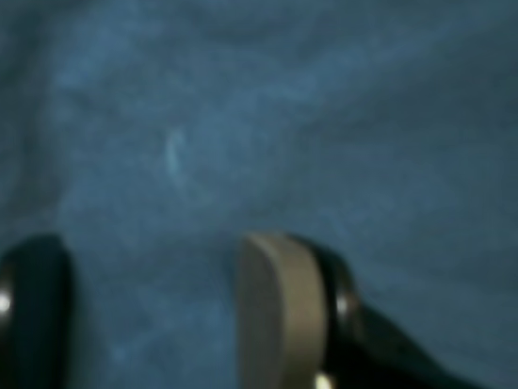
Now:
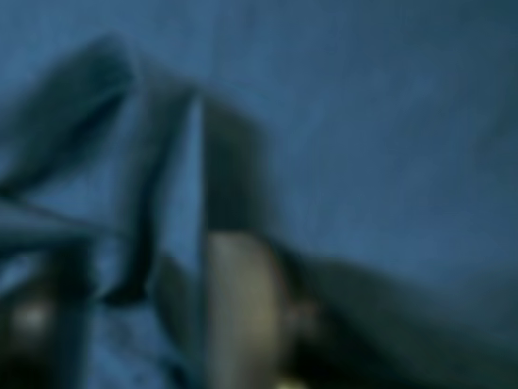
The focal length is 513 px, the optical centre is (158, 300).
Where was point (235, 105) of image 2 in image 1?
out of view
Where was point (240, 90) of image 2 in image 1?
out of view
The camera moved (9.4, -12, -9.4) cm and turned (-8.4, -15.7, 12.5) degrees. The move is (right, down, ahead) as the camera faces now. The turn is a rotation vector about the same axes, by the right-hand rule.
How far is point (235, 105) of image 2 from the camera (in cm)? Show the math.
Match in image 1: out of view, so can't triangulate
Depth: about 13.2 cm
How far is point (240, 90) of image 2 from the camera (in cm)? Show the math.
Match in image 1: out of view, so can't triangulate
Depth: about 13.1 cm
